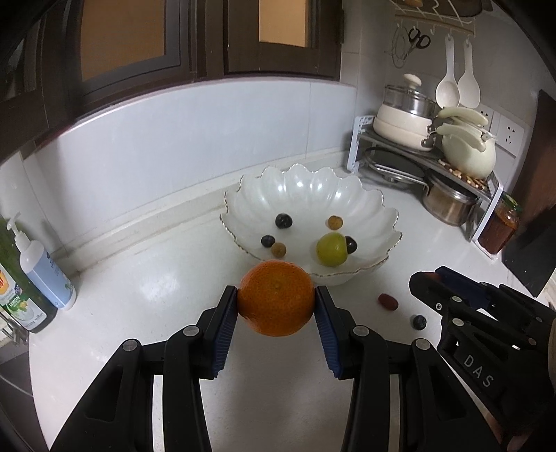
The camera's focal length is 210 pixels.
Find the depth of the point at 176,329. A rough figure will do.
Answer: Estimated at 9 in.
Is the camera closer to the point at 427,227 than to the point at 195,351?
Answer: Nope.
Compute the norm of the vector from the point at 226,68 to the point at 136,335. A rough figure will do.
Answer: That's roughly 20 in.
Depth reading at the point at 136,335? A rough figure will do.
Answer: Roughly 9 in from the viewpoint.
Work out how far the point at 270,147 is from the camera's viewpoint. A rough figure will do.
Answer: About 17 in from the camera.
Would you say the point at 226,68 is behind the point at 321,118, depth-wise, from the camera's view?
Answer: Nope.
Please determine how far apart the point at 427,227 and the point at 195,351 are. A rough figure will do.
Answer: Around 20 in.
